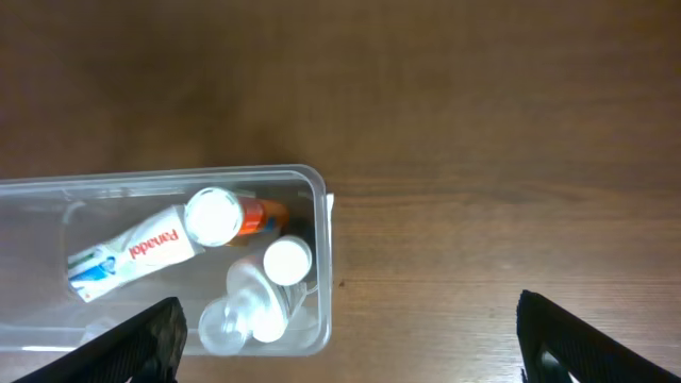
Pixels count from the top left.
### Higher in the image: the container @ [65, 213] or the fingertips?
the container @ [65, 213]

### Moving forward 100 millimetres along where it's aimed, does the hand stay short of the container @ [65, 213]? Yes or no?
yes

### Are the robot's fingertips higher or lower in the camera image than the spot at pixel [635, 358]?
higher

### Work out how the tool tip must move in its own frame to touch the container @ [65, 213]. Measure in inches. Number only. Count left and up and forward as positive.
[11.9, -4.3, 10.2]

